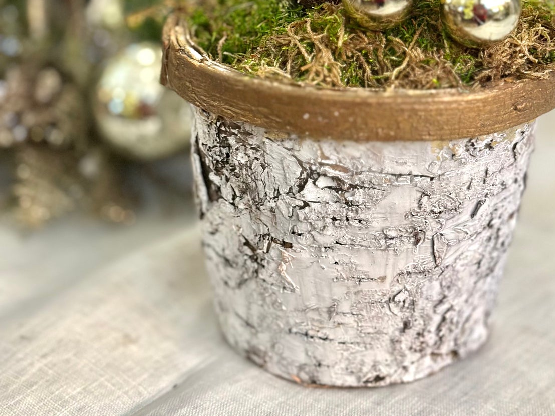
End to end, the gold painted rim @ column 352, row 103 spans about 0.116 metres.
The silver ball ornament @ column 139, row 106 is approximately 0.045 metres in width.
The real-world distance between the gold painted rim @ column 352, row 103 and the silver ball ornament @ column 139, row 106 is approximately 0.153 metres.
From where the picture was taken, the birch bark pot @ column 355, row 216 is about 0.401 metres away.
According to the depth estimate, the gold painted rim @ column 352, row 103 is 0.382 metres from the camera.
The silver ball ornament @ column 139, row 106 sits 0.510 metres from the camera.
